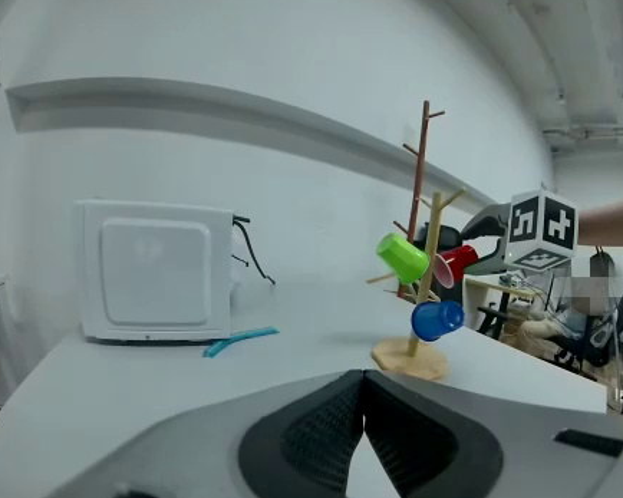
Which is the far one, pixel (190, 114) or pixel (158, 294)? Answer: Pixel (190, 114)
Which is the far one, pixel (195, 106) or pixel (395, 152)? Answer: Pixel (395, 152)
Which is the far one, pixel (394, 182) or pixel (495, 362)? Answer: Pixel (394, 182)
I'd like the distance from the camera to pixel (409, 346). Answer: 383 millimeters
